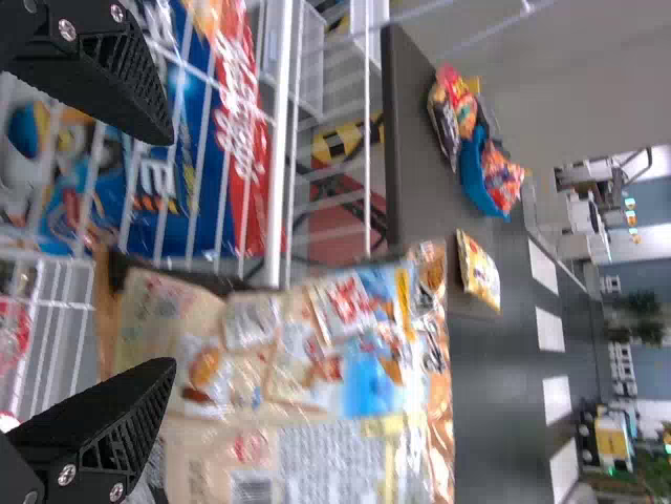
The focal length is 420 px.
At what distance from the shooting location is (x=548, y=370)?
5275 mm

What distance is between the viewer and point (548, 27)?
1.34 m

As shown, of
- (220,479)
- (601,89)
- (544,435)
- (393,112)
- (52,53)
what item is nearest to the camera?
(52,53)

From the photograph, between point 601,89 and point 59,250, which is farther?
point 601,89

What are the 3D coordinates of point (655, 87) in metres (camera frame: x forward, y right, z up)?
(1.400, 1.079, 0.554)

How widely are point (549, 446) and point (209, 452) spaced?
572.8 centimetres

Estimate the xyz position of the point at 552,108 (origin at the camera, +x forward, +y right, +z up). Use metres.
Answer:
(1.534, 0.792, 0.528)

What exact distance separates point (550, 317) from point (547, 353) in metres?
0.65

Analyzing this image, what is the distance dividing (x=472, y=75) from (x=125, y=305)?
1.58 meters

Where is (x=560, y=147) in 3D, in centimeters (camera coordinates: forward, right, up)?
(176.3, 94.6, 43.9)

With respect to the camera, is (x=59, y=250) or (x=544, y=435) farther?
(x=544, y=435)

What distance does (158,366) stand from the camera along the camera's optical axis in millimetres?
154

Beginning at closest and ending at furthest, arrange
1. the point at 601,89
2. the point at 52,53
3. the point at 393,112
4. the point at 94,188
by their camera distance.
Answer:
the point at 52,53, the point at 94,188, the point at 393,112, the point at 601,89

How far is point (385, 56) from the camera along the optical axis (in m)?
1.06

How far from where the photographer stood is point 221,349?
0.21m

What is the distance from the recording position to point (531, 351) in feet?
15.66

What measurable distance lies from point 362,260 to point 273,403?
0.312ft

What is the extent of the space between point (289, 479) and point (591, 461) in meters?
7.86

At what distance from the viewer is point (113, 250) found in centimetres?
24.2

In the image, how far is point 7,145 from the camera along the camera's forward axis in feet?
1.18

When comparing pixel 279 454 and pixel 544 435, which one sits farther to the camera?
pixel 544 435

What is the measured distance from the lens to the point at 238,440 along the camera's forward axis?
0.20 m

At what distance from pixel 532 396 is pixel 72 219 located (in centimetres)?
510.2
